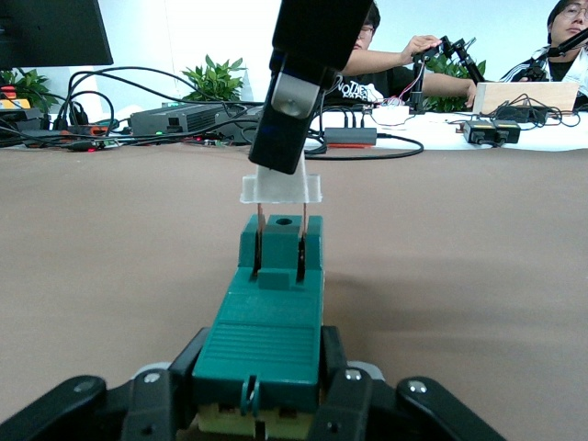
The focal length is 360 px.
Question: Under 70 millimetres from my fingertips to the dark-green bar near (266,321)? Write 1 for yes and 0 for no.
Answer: 1

